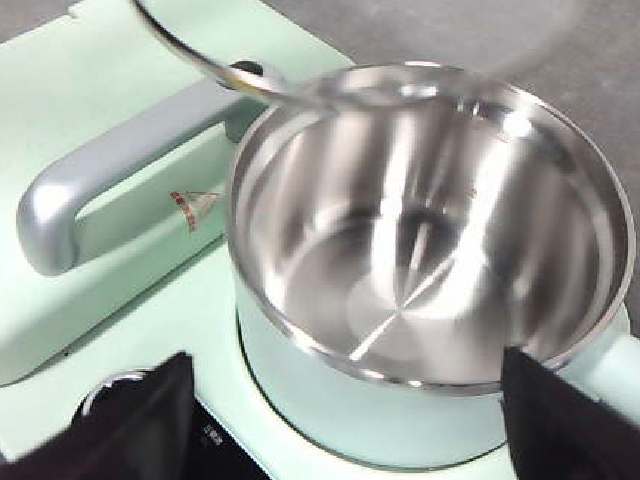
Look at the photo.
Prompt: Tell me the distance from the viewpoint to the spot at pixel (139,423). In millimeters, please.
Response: 97

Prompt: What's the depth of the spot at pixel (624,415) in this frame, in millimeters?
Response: 248

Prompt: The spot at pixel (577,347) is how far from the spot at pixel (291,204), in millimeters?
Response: 141

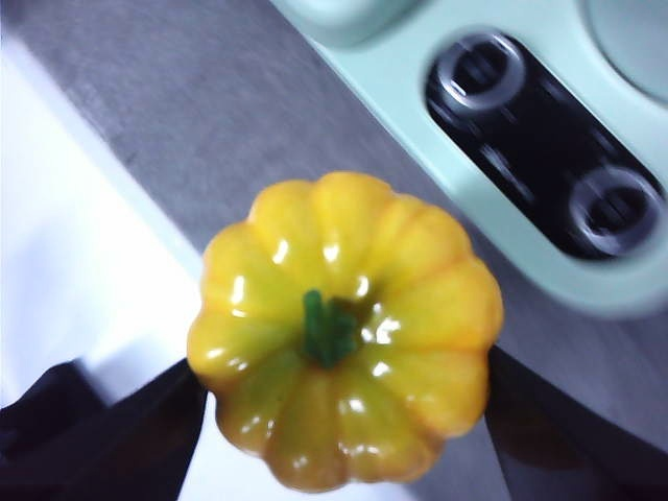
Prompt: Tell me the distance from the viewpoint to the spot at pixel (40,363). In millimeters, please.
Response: 349

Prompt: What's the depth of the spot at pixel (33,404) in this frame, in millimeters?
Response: 308

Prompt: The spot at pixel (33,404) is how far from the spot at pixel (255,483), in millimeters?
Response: 154

